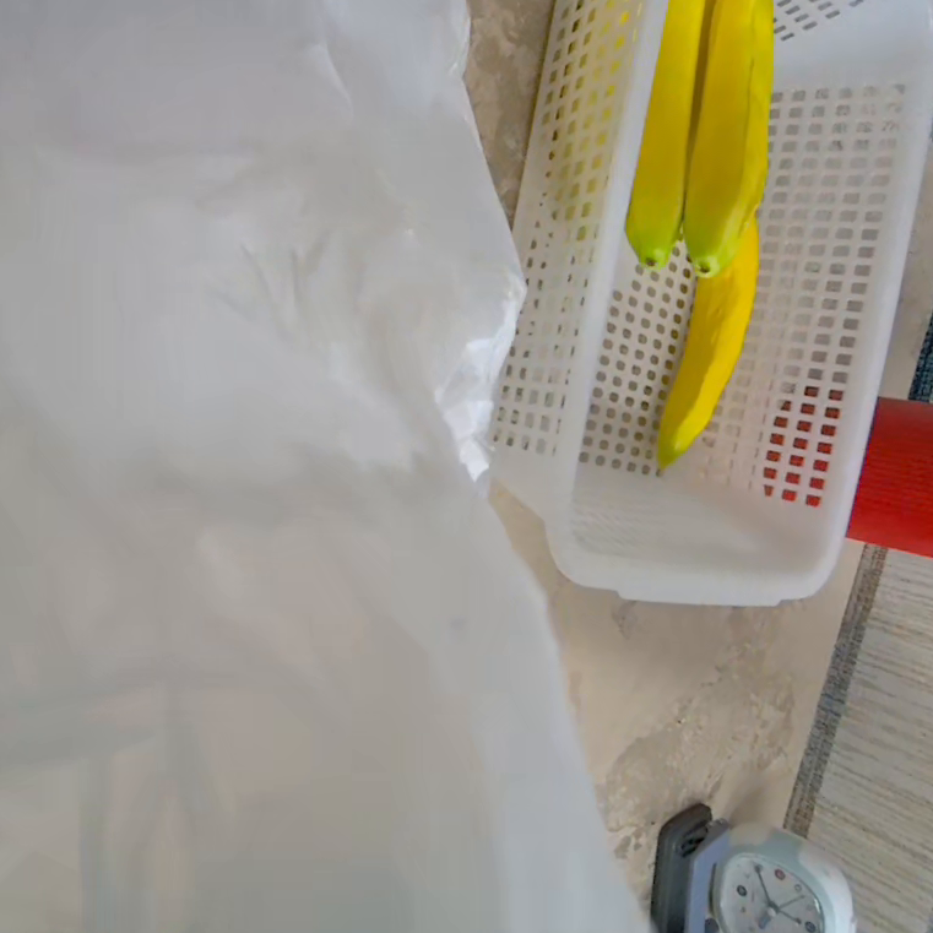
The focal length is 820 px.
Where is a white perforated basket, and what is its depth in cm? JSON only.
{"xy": [867, 58], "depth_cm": 53.1}
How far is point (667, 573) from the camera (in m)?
0.42
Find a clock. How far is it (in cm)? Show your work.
Location: (744, 885)
Endpoints: (654, 885), (852, 906)
Apparent span = √((852 - 654)² + (906 - 885)²) = 199 px
Real span ≈ 15.5 cm
Depth = focal length · real span / apparent span = 820 · 15.5 / 199 = 63.9 cm
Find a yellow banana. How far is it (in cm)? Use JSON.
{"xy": [655, 211], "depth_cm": 39.6}
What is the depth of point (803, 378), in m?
0.55
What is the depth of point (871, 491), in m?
0.61
